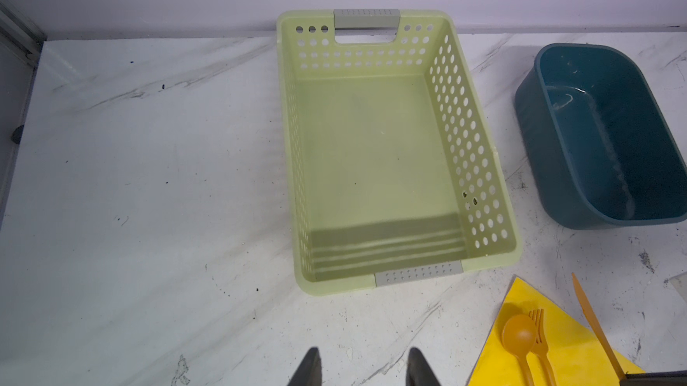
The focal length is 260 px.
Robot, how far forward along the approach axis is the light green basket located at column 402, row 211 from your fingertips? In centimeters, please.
23.2 centimeters
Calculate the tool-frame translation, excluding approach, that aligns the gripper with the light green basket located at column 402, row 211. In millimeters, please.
49 millimeters right / 55 millimeters down
